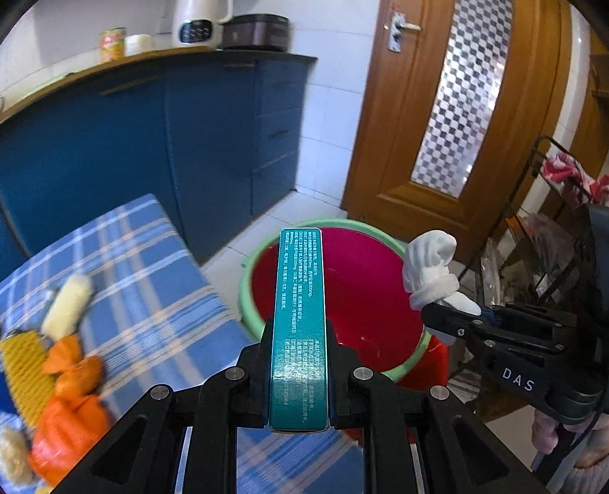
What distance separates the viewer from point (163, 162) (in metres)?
0.577

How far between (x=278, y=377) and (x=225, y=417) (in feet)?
0.092

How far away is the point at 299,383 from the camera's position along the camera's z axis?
7.5 cm

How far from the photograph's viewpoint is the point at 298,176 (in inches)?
54.27

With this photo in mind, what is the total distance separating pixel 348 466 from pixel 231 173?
0.919m

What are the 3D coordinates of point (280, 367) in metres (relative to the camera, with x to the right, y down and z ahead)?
(-0.008, 0.042, 0.079)

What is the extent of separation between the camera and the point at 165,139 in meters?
0.550

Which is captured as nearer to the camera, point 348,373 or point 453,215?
point 348,373

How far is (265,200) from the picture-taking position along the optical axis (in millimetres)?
1189

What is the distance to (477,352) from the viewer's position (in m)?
0.103

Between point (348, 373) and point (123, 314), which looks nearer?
point (348, 373)

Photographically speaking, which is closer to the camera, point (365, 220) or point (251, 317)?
point (251, 317)

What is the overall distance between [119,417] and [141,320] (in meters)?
0.099

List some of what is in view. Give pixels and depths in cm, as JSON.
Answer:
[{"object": "checked tablecloth", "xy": [146, 276], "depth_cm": 23.6}, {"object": "red basin", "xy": [368, 276], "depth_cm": 40.2}, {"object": "teal carton", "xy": [301, 309], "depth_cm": 9.6}, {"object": "wooden door", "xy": [448, 107], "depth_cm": 75.4}]

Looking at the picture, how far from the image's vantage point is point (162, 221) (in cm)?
31.1

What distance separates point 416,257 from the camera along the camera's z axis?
0.575 ft

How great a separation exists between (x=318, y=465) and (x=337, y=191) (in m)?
1.307

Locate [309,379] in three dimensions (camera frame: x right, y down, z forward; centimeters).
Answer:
(0.2, 4.5, 7.6)
